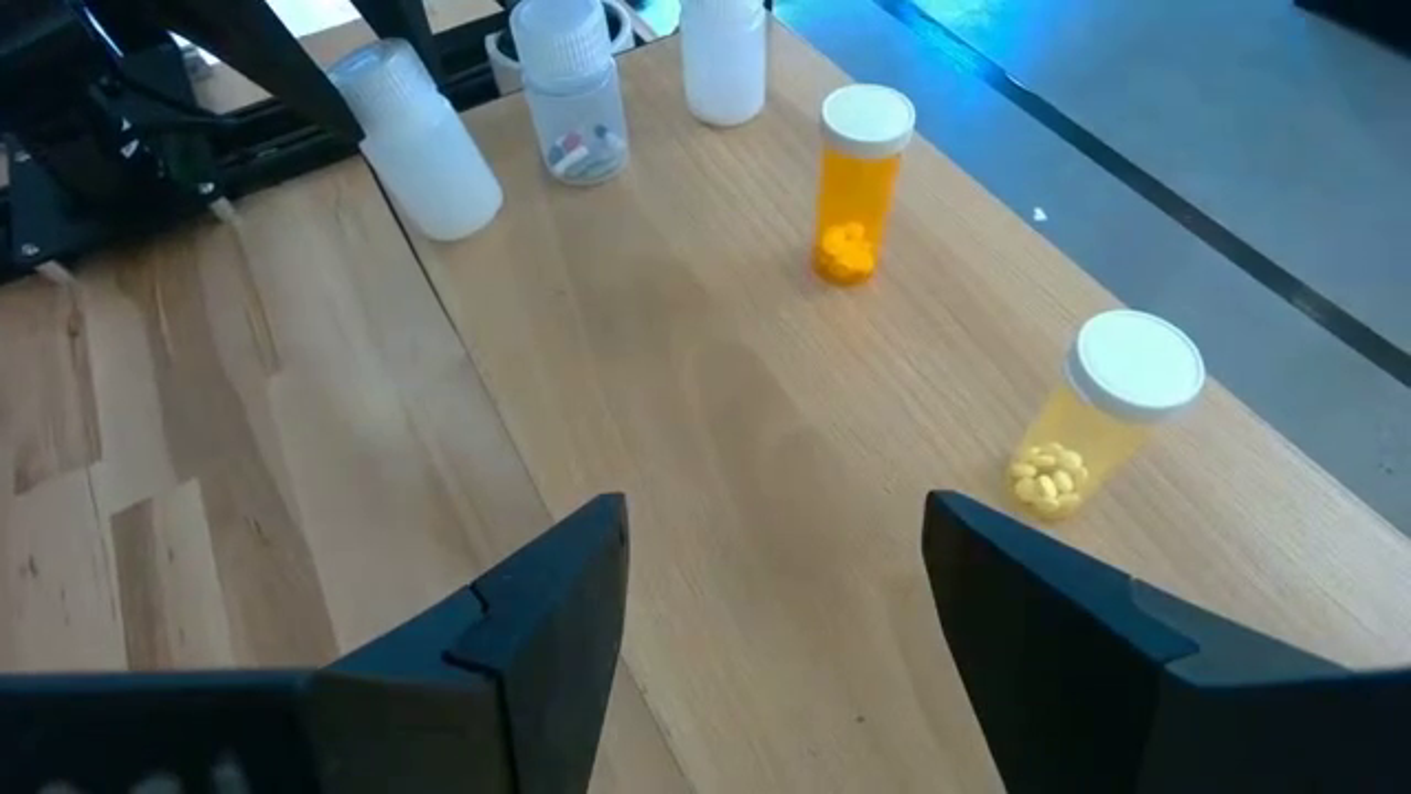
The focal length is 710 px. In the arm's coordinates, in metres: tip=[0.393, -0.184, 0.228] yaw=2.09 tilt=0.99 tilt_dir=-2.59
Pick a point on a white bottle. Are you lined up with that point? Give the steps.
White bottle: at (419, 146)
Where the gripper would land if lowered vertically: (777, 672)
Gap right in the image: about -0.114 m
Gap up in the image: about 0.159 m
Image right, in the arm's axes = (cos(yaw), sin(yaw)) = (cos(2.09), sin(2.09)) = (-0.496, 0.868)
Image up, in the arm's axes = (-sin(yaw), cos(yaw)) = (-0.868, -0.496)
Move = gap right * image right + gap up * image up = -0.114 * (-0.496, 0.868) + 0.159 * (-0.868, -0.496) = (-0.081, -0.178) m
Target = tip + move = (0.393, -0.184) + (-0.081, -0.178) = (0.312, -0.362) m
Distance to move = sqrt((-0.081)^2 + (-0.178)^2) = 0.196 m
Lined up (within 0.02 m)? 0.196 >= 0.02, so no
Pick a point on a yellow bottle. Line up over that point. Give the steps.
Yellow bottle: at (1134, 367)
Where the gripper would land if lowered vertically: (777, 672)
Gap right in the image: about 0.077 m
Gap up in the image: about 0.046 m
Image right, in the arm's axes = (cos(yaw), sin(yaw)) = (cos(2.09), sin(2.09)) = (-0.496, 0.868)
Image up, in the arm's axes = (-sin(yaw), cos(yaw)) = (-0.868, -0.496)
Move = gap right * image right + gap up * image up = 0.077 * (-0.496, 0.868) + 0.046 * (-0.868, -0.496) = (-0.078, 0.044) m
Target = tip + move = (0.393, -0.184) + (-0.078, 0.044) = (0.315, -0.140) m
Distance to move = sqrt((-0.078)^2 + 0.044^2) = 0.090 m
Lined up already (within 0.02 m)? 0.090 >= 0.02, so no
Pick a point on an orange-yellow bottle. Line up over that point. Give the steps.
Orange-yellow bottle: at (869, 113)
Where the gripper would land if lowered vertically: (777, 672)
Gap right in the image: about 0.030 m
Gap up in the image: about 0.135 m
Image right, in the arm's axes = (cos(yaw), sin(yaw)) = (cos(2.09), sin(2.09)) = (-0.496, 0.868)
Image up, in the arm's axes = (-sin(yaw), cos(yaw)) = (-0.868, -0.496)
Move = gap right * image right + gap up * image up = 0.030 * (-0.496, 0.868) + 0.135 * (-0.868, -0.496) = (-0.132, -0.041) m
Target = tip + move = (0.393, -0.184) + (-0.132, -0.041) = (0.261, -0.225) m
Distance to move = sqrt((-0.132)^2 + (-0.041)^2) = 0.138 m
Lined up already (within 0.02 m)? 0.138 >= 0.02, so no
